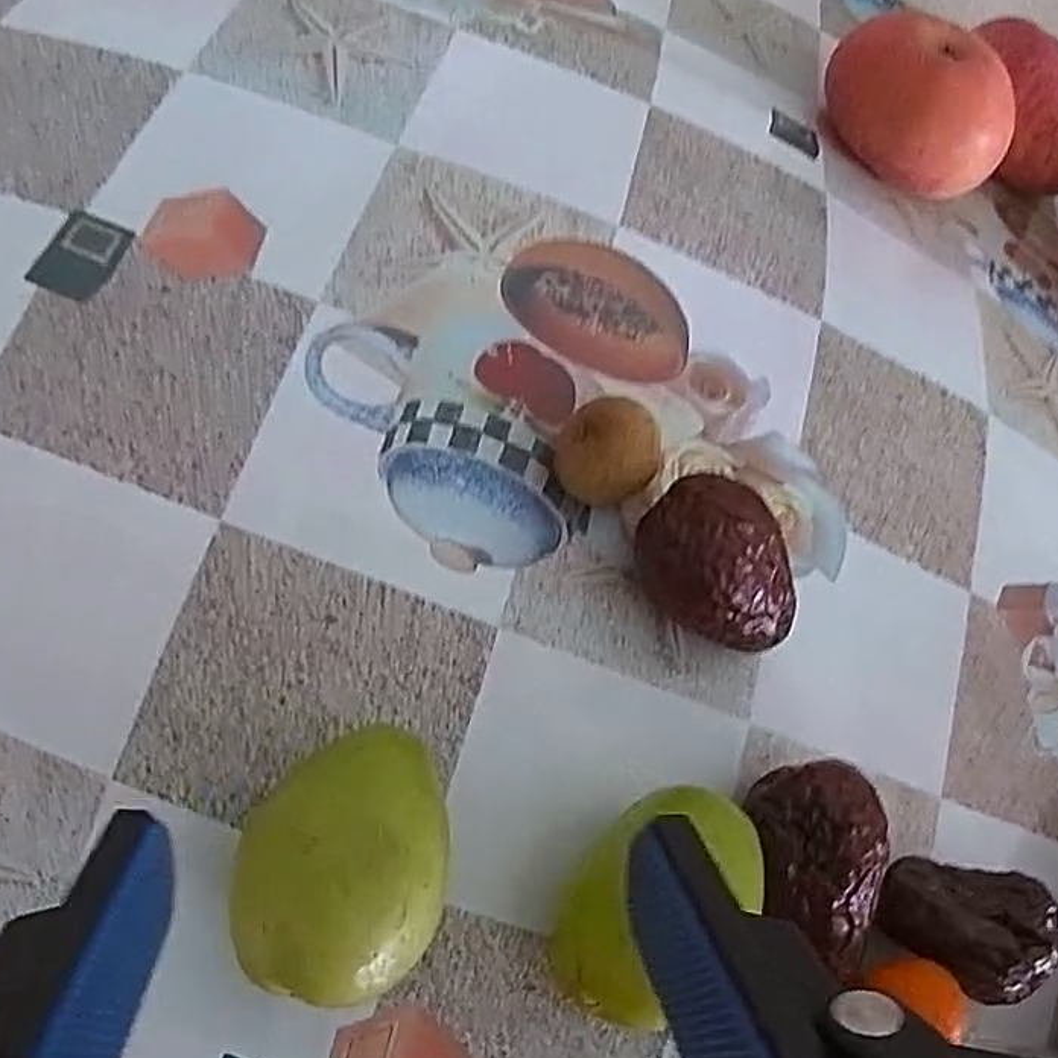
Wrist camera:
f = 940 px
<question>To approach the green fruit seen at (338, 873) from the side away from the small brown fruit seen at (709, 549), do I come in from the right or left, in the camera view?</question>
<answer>left</answer>
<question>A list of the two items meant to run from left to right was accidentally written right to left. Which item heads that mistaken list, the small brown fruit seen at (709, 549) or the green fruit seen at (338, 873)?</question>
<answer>the small brown fruit</answer>
